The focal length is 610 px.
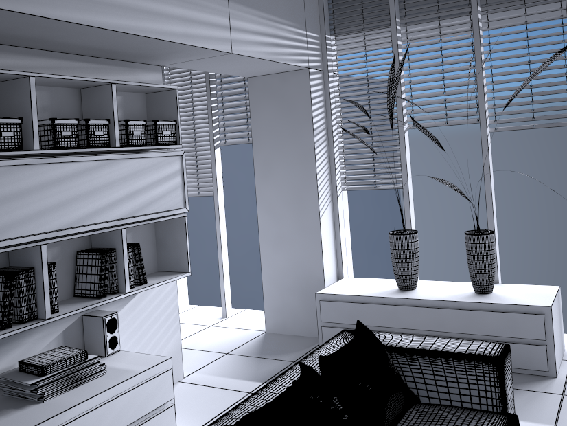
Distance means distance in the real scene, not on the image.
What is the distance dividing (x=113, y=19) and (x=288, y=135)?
227 centimetres

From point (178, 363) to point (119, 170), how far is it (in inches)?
62.7

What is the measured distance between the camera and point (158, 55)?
3.81m

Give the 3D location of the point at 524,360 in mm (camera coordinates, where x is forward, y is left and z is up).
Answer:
(4021, -1549, -940)

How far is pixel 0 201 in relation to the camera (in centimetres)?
281

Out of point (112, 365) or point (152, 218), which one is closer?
point (112, 365)

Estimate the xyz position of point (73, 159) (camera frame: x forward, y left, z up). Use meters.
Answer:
(3.16, 1.10, 0.28)

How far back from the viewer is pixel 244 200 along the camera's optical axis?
12613mm

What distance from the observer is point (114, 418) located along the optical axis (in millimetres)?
3077

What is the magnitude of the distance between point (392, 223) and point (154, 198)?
14145 mm

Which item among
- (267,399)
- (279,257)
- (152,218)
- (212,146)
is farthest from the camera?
(212,146)

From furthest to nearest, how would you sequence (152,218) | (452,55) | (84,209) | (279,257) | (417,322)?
(279,257)
(452,55)
(417,322)
(152,218)
(84,209)

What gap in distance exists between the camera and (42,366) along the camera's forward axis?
298cm

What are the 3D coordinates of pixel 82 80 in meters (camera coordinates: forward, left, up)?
(3.24, 1.10, 0.72)

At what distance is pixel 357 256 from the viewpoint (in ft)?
52.1

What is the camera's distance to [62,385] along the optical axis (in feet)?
9.98

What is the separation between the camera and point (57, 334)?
347cm

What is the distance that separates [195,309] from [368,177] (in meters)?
2.42

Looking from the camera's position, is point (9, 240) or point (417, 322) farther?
point (417, 322)

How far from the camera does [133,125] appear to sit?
3.58m

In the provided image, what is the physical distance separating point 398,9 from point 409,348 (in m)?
2.93

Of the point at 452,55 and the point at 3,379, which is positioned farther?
the point at 452,55

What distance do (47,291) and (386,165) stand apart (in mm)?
2952
